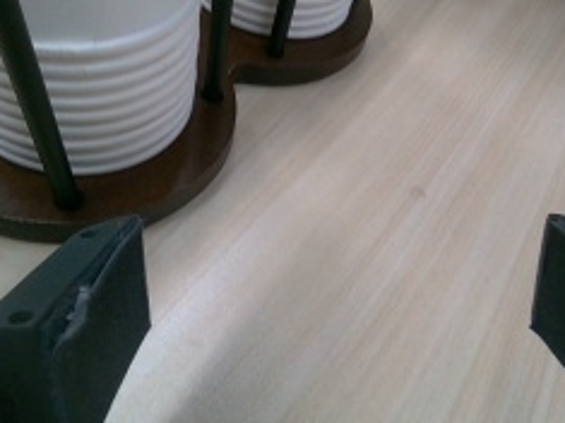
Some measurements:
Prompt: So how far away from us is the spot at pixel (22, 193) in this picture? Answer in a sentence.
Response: The range from the camera to the spot at pixel (22, 193) is 6.0 inches.

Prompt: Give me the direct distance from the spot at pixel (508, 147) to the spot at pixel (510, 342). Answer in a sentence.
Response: The distance separating the spot at pixel (508, 147) and the spot at pixel (510, 342) is roughly 3.7 inches.

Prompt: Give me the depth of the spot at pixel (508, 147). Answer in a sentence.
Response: The depth at the spot at pixel (508, 147) is 8.8 inches.

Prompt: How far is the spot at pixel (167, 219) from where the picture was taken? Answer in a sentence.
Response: Relative to the camera, the spot at pixel (167, 219) sits at a depth of 6.6 inches.

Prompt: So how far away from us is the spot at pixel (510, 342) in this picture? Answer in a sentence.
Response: Looking through the camera, the spot at pixel (510, 342) is about 6.5 inches away.

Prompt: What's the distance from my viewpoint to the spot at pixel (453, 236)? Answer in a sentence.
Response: From where the picture was taken, the spot at pixel (453, 236) is about 7.4 inches away.

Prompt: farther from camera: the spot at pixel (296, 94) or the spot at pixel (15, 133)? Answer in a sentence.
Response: Of the spot at pixel (296, 94) and the spot at pixel (15, 133), the one sitting further away is the spot at pixel (296, 94).

